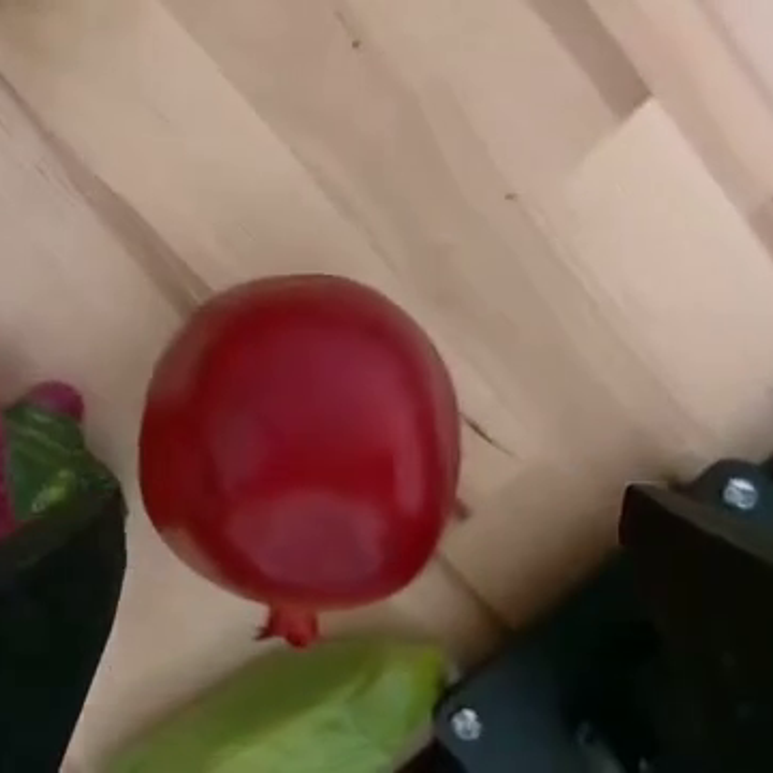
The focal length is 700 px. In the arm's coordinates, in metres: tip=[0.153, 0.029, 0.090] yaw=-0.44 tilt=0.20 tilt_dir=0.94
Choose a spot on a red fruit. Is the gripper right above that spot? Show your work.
Red fruit: at (299, 441)
Where the gripper would land: (367, 462)
Error right in the picture ≈ -0.013 m
Error up in the picture ≈ 0.005 m
Picture right, in the arm's axes = (cos(yaw), sin(yaw)) = (cos(-0.44), sin(-0.44)) = (0.905, -0.426)
Picture up, in the arm's axes = (-sin(yaw), cos(yaw)) = (0.426, 0.905)
Move = error right × picture right + error up × picture up = -0.013 × (0.905, -0.426) + 0.005 × (0.426, 0.905) = (-0.010, 0.010) m
Goal = tip + move = (0.153, 0.029) + (-0.010, 0.010) = (0.143, 0.039) m
Length of the move = √((-0.010)² + 0.010²) = 0.014 m
Lined up (within 0.02 m)? 0.014 < 0.02, so yes
